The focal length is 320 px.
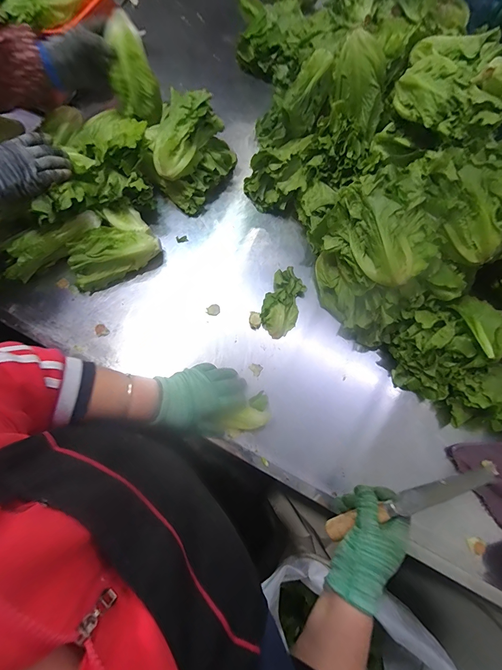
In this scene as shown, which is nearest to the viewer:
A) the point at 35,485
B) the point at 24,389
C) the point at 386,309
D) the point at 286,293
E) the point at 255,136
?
the point at 35,485

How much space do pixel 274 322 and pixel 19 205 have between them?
0.49 meters

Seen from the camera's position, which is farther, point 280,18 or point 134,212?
point 280,18

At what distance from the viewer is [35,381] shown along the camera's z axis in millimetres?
323

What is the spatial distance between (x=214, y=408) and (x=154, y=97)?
596 millimetres

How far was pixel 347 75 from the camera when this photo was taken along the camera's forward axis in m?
0.58

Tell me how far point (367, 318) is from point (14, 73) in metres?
0.69

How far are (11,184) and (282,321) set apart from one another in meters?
0.47

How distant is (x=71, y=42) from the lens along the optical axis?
532mm

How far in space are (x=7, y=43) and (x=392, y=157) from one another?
25.32 inches

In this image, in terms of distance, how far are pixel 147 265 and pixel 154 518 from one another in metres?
0.44

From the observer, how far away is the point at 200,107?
1.853ft

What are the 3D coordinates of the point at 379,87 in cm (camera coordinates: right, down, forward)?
(23.3, -45.0, 57.5)

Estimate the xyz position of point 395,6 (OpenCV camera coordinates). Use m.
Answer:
(0.289, -0.657, 0.633)

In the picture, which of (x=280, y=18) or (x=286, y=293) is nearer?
(x=286, y=293)

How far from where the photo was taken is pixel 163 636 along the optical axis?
7.88 inches

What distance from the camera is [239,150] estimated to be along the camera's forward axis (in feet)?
2.21

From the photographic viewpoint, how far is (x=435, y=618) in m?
0.78

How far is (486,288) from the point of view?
1.891ft

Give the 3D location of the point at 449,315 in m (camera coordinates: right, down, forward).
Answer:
(0.320, -0.031, 0.511)

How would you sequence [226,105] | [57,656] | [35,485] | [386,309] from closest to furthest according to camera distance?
[57,656] → [35,485] → [386,309] → [226,105]

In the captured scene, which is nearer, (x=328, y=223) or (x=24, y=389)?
(x=24, y=389)

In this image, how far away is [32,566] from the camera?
0.17 metres
